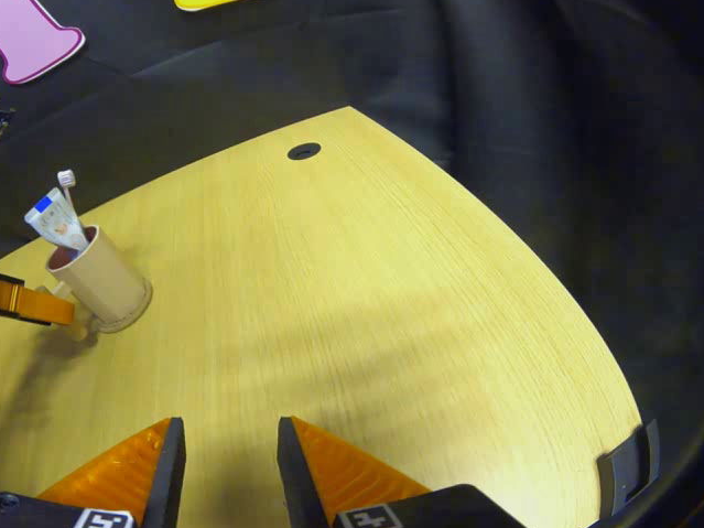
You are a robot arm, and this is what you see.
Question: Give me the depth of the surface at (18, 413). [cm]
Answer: 23.3 cm

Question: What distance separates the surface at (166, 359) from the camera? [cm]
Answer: 27.9 cm

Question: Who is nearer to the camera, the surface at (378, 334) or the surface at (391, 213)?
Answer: The surface at (378, 334)

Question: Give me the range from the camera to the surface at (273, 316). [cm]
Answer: 29.9 cm

